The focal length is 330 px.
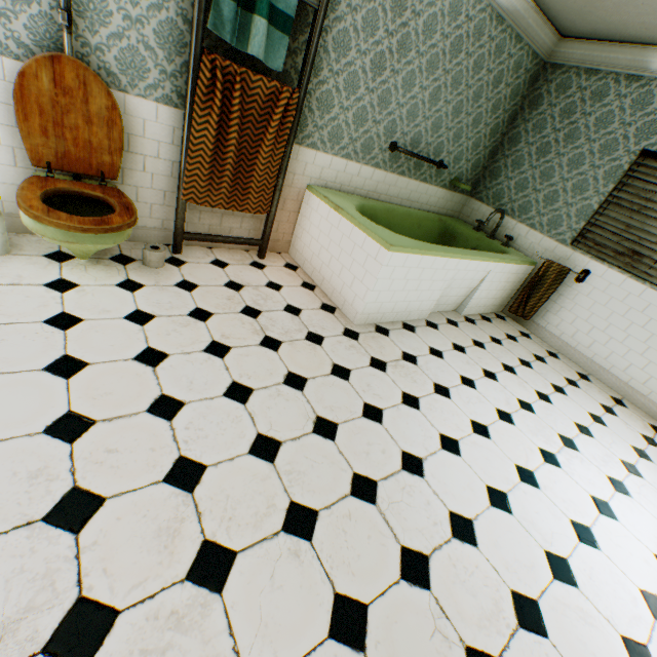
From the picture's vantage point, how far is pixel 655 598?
184 centimetres

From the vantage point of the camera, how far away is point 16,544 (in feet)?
3.79

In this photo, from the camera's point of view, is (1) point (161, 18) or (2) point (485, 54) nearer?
(1) point (161, 18)

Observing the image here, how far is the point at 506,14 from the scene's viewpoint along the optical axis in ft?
11.7

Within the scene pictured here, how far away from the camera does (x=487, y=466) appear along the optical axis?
2.24 meters

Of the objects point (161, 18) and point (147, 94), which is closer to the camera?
point (161, 18)

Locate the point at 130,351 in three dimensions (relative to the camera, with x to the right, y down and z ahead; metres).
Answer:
(-1.21, 0.14, 2.01)

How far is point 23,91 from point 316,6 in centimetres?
212

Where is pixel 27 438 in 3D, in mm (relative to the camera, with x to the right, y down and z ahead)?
(-1316, 482, 1435)

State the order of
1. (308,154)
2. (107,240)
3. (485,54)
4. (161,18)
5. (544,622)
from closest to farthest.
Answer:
(544,622)
(107,240)
(161,18)
(308,154)
(485,54)

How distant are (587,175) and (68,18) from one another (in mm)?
5194

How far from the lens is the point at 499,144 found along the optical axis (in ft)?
15.8

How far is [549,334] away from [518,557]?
357 centimetres

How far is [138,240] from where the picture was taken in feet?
10.0

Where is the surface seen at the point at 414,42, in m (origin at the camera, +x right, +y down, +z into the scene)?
(0.85, -2.85, 3.27)

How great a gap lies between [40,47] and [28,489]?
2605 millimetres

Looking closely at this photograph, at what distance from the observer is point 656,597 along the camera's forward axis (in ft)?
6.07

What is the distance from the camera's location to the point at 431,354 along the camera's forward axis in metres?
3.22

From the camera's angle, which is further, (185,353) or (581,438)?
(581,438)

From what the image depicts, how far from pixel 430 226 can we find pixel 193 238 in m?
3.35

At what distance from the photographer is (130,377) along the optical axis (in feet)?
6.11

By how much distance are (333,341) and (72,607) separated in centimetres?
212

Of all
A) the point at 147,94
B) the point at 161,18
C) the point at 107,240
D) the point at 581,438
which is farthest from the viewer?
the point at 581,438
